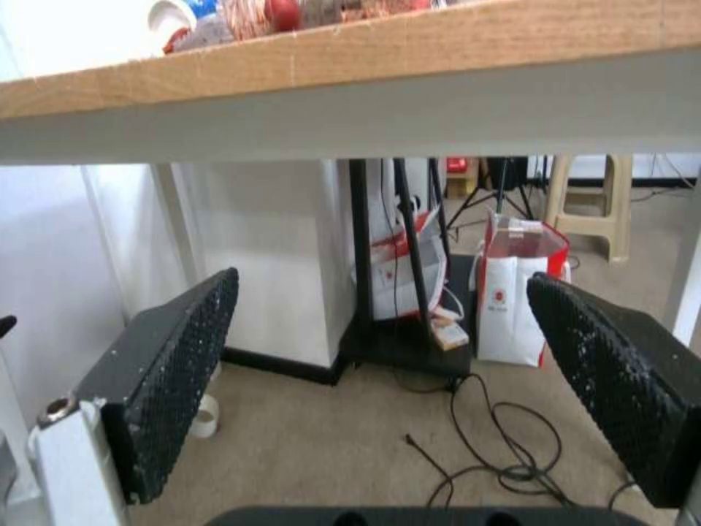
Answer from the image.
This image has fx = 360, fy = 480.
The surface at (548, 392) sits 104 centimetres from the camera.
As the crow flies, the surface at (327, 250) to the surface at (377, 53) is 91 centimetres.
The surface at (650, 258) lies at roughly 163 centimetres from the camera.
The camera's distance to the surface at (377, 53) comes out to 16 centimetres.
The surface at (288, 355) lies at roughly 118 centimetres from the camera.
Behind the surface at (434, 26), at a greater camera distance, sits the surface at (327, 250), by 92 centimetres.
